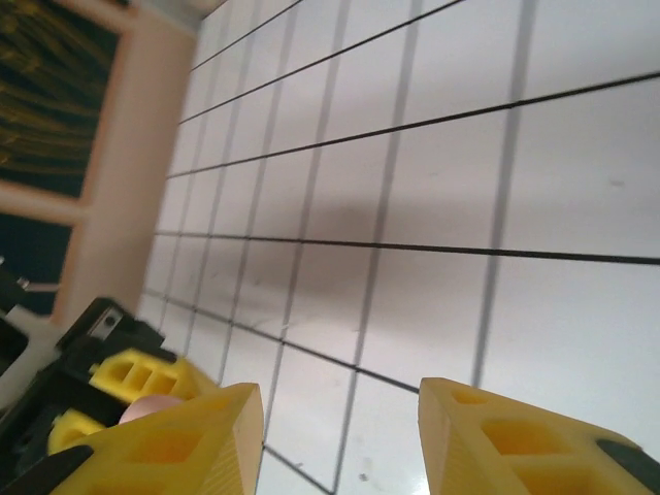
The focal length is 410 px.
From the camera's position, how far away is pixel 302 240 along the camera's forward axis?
40.5 centimetres

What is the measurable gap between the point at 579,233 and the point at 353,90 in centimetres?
25.1

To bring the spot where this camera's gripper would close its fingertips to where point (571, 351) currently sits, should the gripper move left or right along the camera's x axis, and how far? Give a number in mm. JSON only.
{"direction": "right", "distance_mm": 129}

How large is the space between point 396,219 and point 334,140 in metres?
0.122

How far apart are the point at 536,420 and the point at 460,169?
0.245m

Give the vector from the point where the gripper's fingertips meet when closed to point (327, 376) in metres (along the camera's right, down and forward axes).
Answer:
(-0.004, 0.071, 0.251)

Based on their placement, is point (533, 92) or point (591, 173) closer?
point (591, 173)

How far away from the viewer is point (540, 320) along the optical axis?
23.3 cm

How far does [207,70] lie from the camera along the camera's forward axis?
2.225 ft

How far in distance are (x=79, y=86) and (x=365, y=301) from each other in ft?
2.149

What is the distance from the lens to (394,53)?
0.362 m

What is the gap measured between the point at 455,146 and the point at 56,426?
28.5 cm

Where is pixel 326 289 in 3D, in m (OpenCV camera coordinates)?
(-0.003, 0.034, 0.366)

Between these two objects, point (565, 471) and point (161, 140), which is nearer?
point (565, 471)

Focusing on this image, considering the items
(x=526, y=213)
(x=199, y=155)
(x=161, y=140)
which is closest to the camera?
(x=526, y=213)

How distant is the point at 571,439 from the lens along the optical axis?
62 mm

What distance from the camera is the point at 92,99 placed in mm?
693

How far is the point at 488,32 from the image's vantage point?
295mm

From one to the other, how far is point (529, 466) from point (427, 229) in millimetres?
252

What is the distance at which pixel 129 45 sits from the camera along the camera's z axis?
0.727 m

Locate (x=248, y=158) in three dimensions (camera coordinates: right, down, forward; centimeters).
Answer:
(-10.4, -11.9, 51.7)

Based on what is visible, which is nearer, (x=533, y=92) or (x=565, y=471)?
(x=565, y=471)

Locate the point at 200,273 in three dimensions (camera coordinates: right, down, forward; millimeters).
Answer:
(-175, 30, 551)

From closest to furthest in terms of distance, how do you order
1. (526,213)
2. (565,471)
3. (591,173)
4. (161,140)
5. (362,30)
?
1. (565,471)
2. (591,173)
3. (526,213)
4. (362,30)
5. (161,140)

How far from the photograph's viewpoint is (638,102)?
8.58 inches

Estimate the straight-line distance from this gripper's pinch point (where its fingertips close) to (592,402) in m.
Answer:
0.180

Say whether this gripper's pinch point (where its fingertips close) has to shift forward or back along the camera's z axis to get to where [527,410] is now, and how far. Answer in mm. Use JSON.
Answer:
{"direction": "back", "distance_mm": 22}
